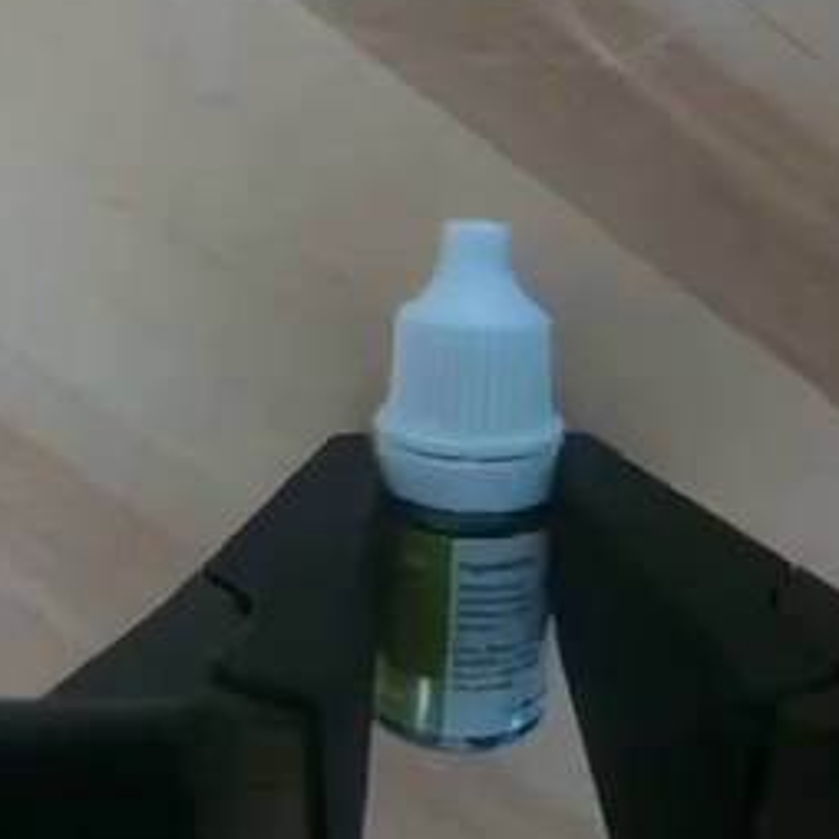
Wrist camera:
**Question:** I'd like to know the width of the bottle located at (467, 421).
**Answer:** About 15 mm

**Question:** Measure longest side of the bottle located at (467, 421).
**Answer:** About 48 mm

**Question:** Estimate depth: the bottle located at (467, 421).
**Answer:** About 94 mm

